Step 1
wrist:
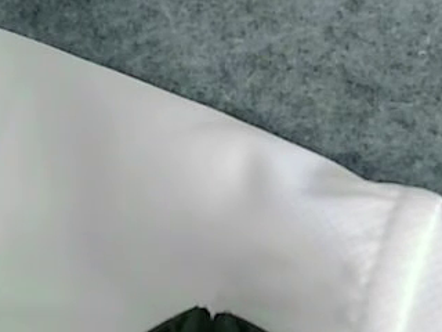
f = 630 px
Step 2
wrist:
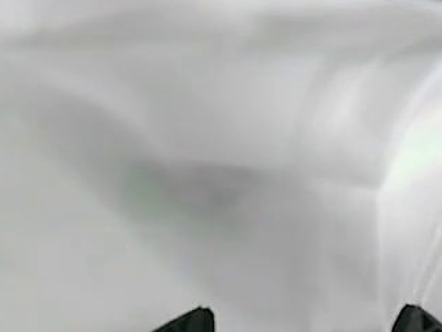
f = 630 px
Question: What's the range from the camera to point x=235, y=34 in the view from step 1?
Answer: 16.2 centimeters.

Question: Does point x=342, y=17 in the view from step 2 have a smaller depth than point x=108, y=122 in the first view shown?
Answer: Nope.

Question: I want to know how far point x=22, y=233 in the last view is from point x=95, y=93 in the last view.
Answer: 3.7 centimeters.

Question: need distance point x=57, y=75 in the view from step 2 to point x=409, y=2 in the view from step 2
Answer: 9.5 centimeters.

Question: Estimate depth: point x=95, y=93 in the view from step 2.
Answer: 15.6 centimeters.

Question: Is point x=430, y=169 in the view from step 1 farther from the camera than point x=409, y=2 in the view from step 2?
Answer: Nope.

